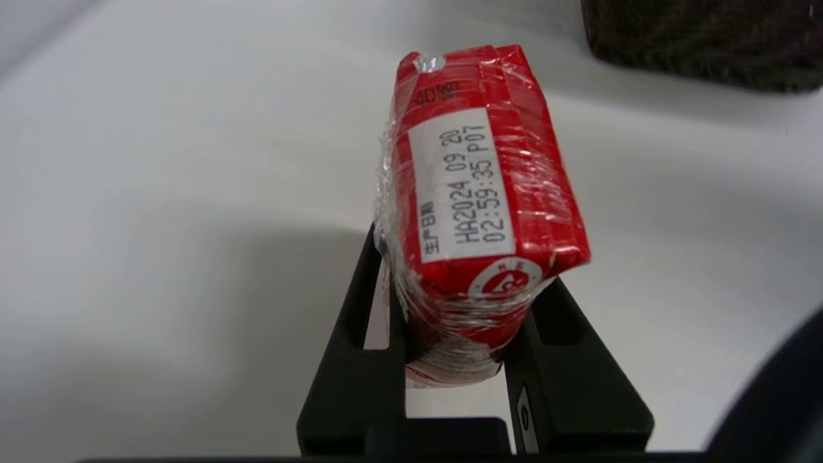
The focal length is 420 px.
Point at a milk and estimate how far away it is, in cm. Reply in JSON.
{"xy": [479, 193], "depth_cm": 7.9}
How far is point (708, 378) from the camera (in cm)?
15.0
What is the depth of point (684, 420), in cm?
14.2
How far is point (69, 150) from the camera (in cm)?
19.3
